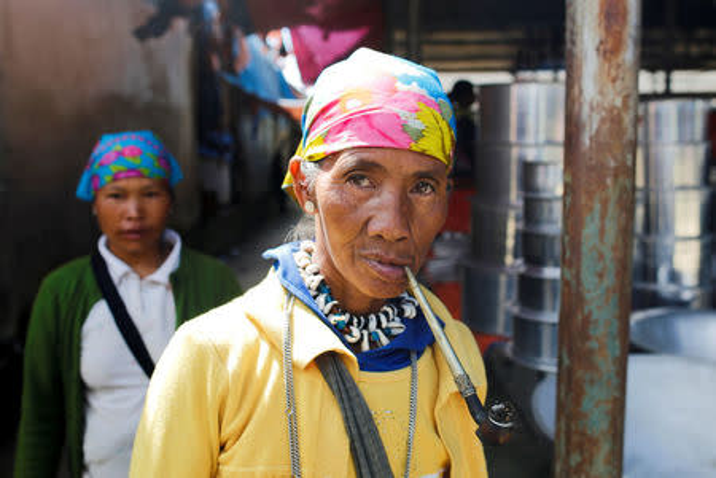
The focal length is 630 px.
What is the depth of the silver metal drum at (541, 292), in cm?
280.3
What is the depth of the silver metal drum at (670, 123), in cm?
337.9
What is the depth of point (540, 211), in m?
2.797
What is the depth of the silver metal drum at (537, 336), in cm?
281.1
